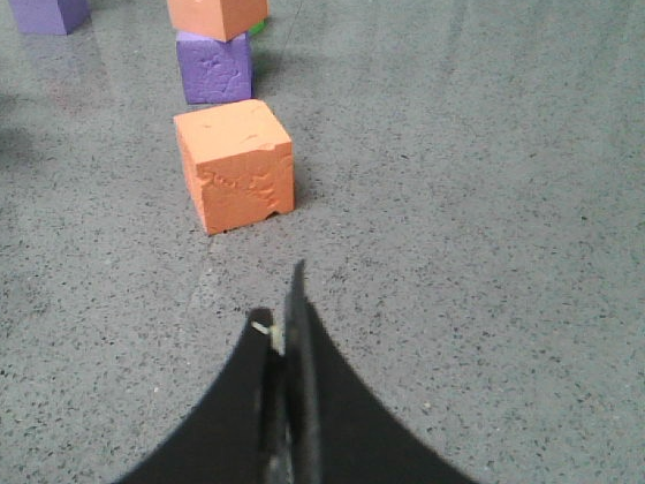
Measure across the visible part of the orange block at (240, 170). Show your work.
True span ≈ 8.1 cm
Endpoints: (226, 104), (252, 221)
Apparent span = sqrt((252 - 226)^2 + (221 - 104)^2) = 120 px
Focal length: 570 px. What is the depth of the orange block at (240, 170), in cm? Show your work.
Depth = focal length * true span / apparent span = 570 * 8.1 / 120 = 38.5 cm
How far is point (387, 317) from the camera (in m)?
0.317
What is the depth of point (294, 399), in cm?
9.0
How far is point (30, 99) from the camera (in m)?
0.528
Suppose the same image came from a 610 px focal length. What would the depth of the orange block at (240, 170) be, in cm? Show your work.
Depth = focal length * true span / apparent span = 610 * 8.1 / 120 = 41.2 cm
